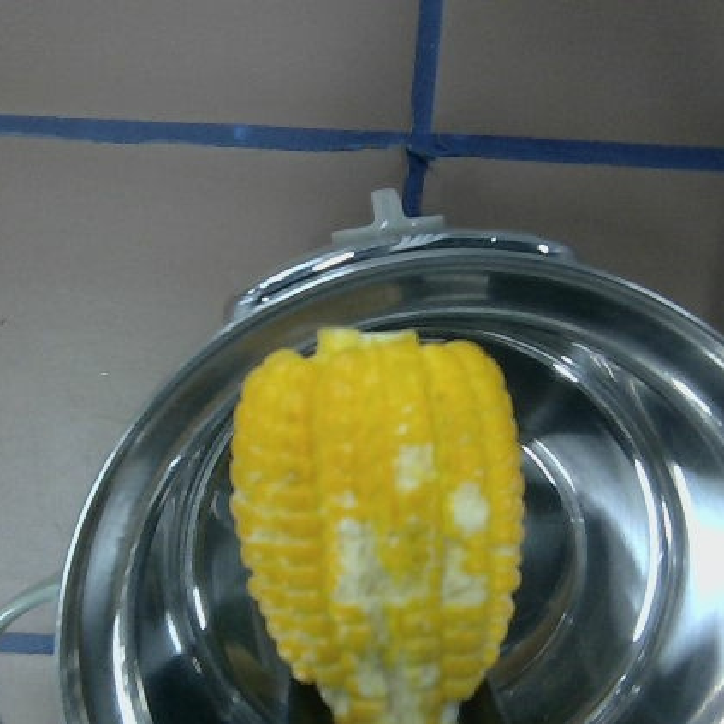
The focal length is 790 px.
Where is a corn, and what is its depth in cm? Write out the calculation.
Position in the image: (375, 469)
Endpoints: (250, 575), (517, 575)
Span in the image = 517 - 250 = 267 px
True span ~ 4.4 cm
Depth = focal length * true span / span in the image = 790 * 4.4 / 267 = 13.0 cm
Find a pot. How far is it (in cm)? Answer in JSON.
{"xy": [683, 629], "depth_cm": 30.0}
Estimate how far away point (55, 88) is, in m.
0.348
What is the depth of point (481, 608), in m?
0.127
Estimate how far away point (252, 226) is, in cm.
35.4
